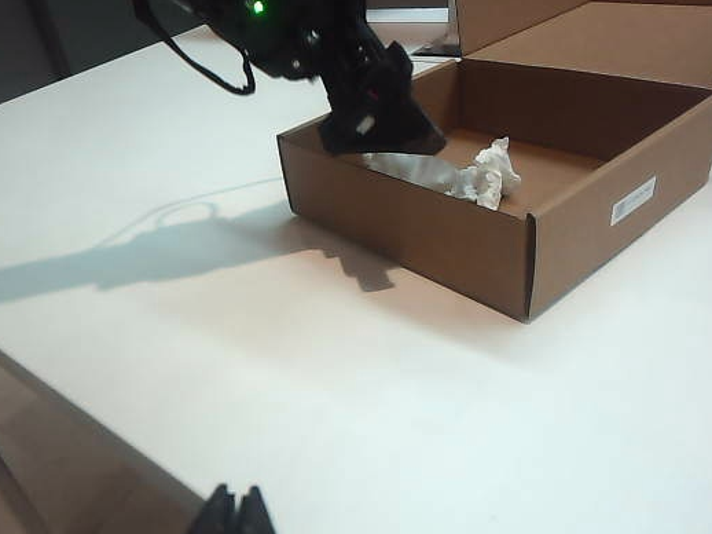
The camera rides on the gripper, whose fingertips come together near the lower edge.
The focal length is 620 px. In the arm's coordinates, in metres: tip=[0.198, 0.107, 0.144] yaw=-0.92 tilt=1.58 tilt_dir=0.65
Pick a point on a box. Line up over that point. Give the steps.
Box: pixel (597, 77)
Where the gripper would land: below the image
Error right in the image ≈ 0.199 m
Error up in the image ≈ 0.372 m
Image right, in the arm's axes = (cos(yaw), sin(yaw)) = (cos(-0.92), sin(-0.92)) = (0.606, -0.796)
Image up, in the arm's axes = (-sin(yaw), cos(yaw)) = (0.796, 0.606)
Move = error right · image right + error up · image up = 0.199 · (0.606, -0.796) + 0.372 · (0.796, 0.606) = (0.417, 0.067) m
New position = tip + move = (0.198, 0.107) + (0.417, 0.067) = (0.615, 0.174) m
Length of the move = √(0.417² + 0.067²) = 0.422 m
Already lined up (within 0.02 m)? 0.422 ≥ 0.02, so no
